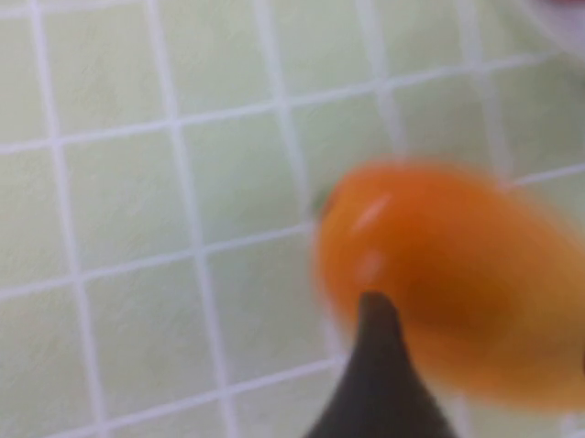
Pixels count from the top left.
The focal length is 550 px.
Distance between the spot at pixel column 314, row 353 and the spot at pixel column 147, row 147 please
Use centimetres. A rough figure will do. Best guess: 9 centimetres.
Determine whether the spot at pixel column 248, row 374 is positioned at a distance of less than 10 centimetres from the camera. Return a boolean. false
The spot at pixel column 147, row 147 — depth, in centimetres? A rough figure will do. The depth is 20 centimetres.
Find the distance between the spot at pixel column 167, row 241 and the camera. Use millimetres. 196 millimetres or so.
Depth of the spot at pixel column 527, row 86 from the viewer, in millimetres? 227 millimetres from the camera.
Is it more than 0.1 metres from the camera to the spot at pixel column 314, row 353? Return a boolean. true
